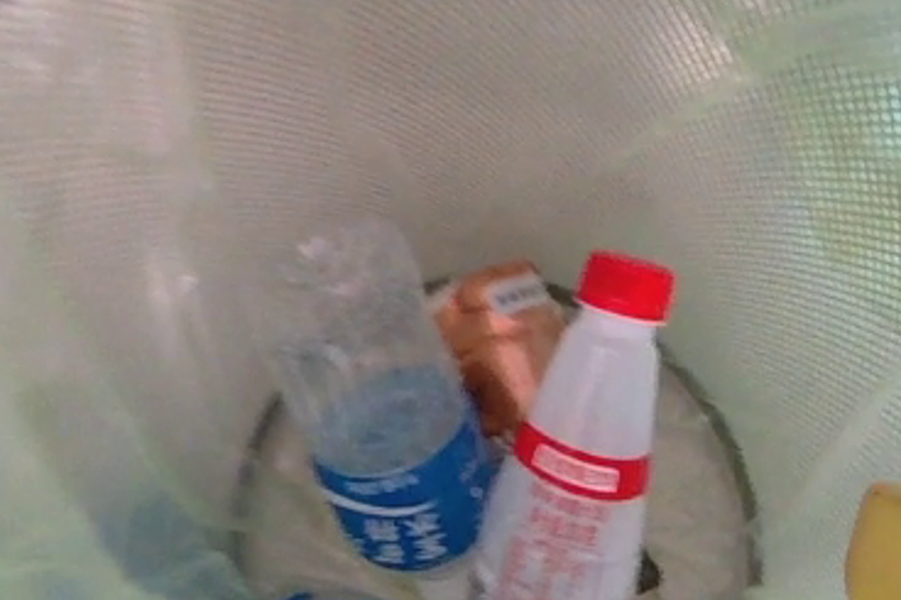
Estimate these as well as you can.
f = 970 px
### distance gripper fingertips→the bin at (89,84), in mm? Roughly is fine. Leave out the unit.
151

